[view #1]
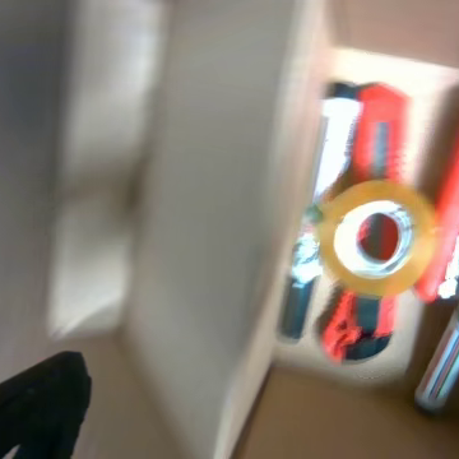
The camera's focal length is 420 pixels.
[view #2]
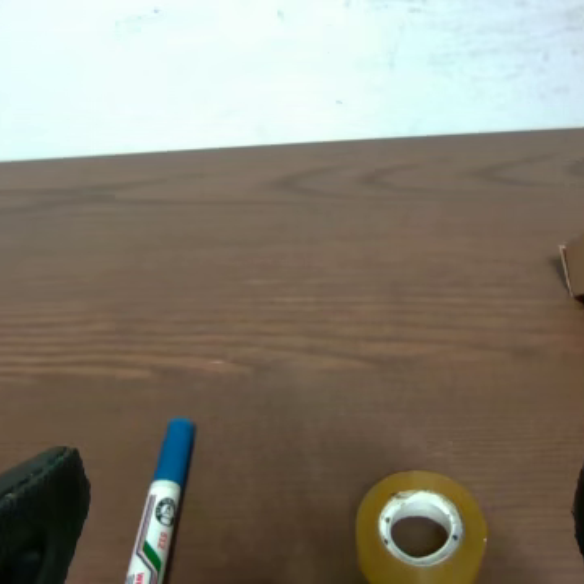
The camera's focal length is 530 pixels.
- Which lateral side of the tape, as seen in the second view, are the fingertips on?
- Left
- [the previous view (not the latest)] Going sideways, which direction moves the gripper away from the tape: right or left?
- Left
